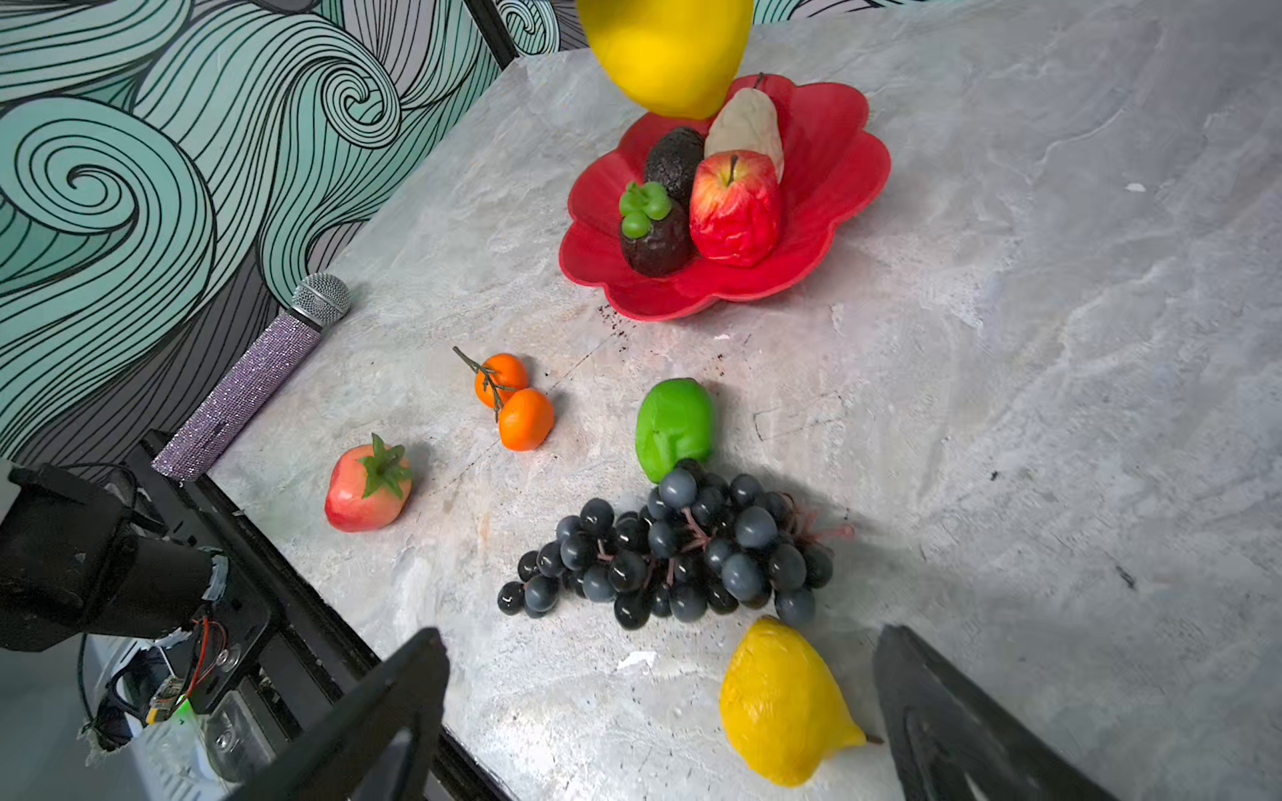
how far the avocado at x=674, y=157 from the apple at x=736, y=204 9.7 cm
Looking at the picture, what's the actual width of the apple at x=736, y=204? 6.4 cm
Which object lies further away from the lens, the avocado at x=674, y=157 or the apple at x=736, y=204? the avocado
